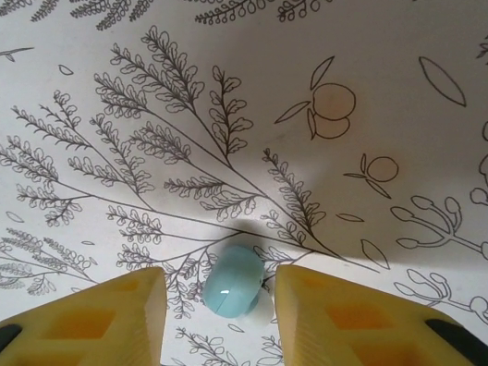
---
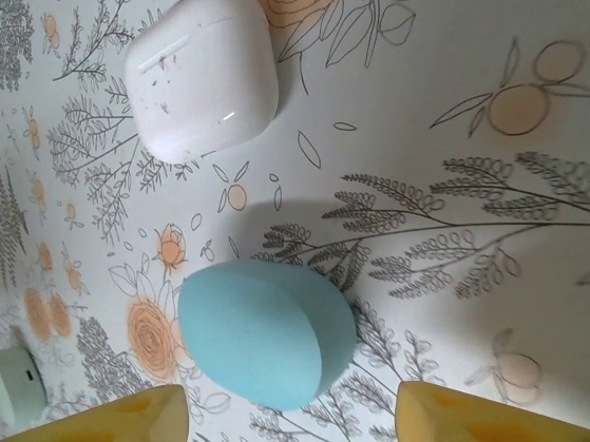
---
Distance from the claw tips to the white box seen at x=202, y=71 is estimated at 92mm.
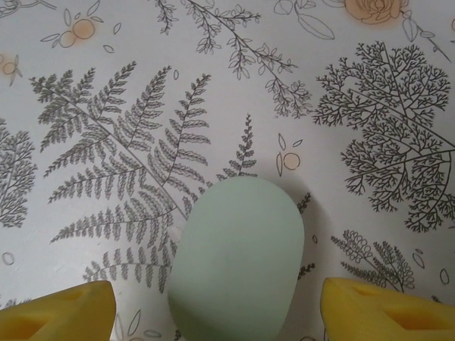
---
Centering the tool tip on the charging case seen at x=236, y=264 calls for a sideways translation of 6mm to the right.
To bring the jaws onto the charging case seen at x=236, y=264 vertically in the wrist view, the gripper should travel 7mm up.
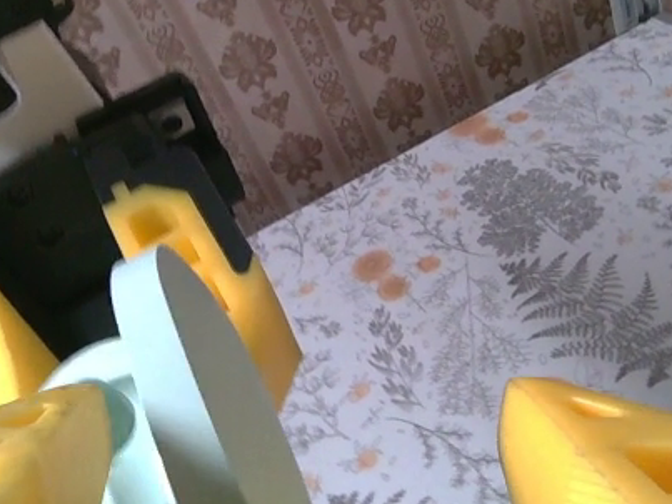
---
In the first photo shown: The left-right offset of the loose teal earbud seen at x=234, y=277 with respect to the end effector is 4mm to the right.
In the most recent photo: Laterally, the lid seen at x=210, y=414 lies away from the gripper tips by 13mm to the left.
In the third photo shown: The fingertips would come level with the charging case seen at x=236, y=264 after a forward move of 5mm.
